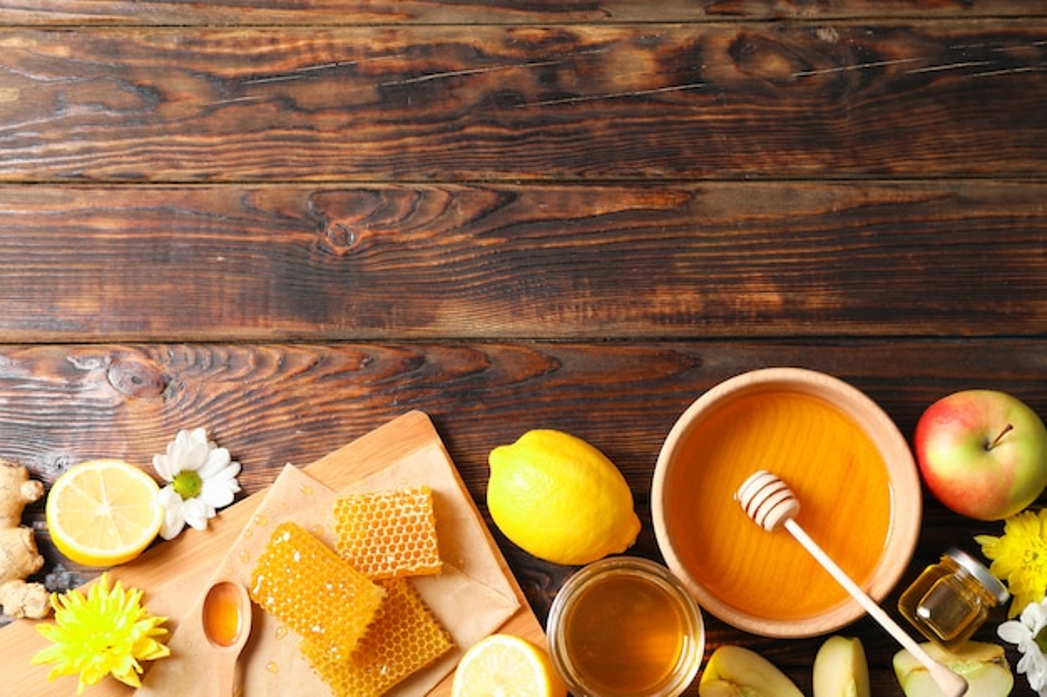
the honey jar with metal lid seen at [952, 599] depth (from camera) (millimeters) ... 850
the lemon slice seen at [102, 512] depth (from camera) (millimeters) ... 867
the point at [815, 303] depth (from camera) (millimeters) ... 896
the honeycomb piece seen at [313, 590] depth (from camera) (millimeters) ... 846
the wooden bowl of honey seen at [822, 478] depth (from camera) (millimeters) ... 855
